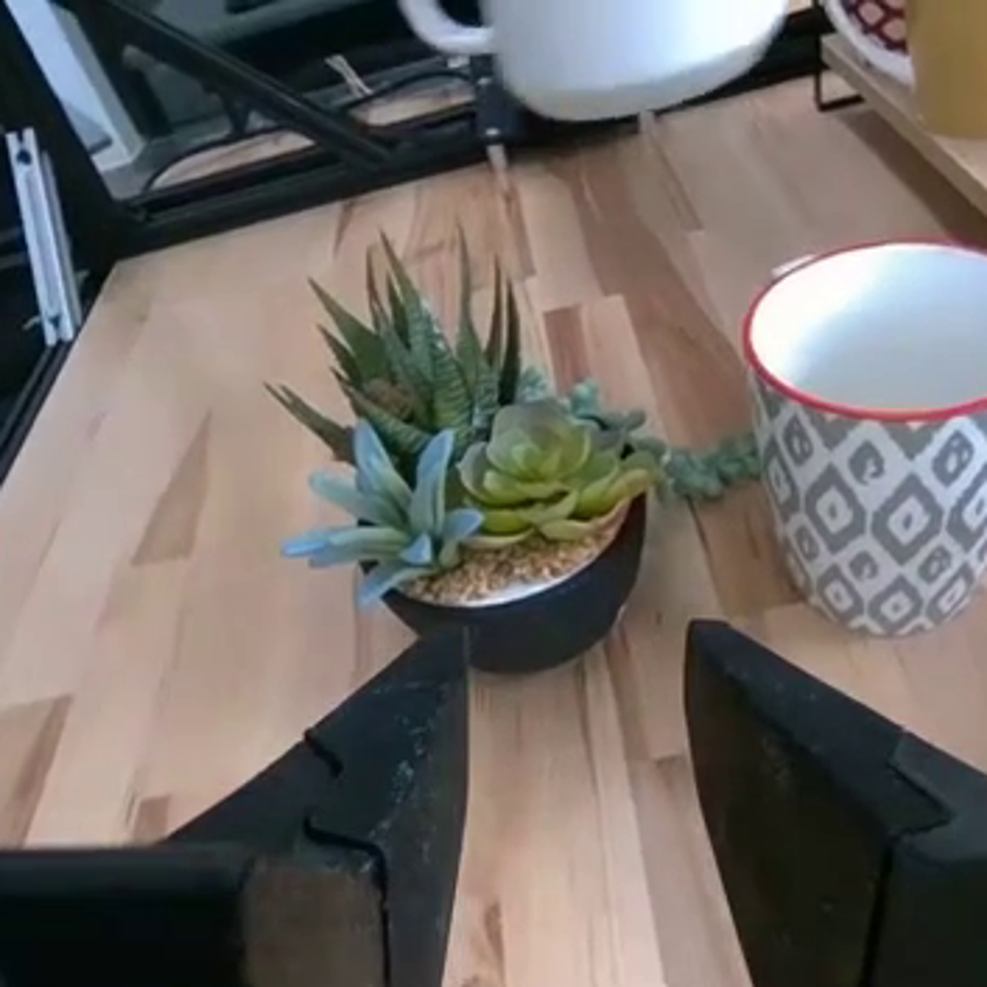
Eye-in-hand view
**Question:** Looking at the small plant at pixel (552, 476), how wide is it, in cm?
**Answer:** 6.2 cm.

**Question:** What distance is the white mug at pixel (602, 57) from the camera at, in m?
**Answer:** 0.278 m.

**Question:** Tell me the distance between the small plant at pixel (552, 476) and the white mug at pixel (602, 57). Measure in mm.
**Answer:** 130 mm.

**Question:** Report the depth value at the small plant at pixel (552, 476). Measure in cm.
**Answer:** 28.4 cm.

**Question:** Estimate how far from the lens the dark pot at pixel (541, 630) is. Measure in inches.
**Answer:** 11.5 in.

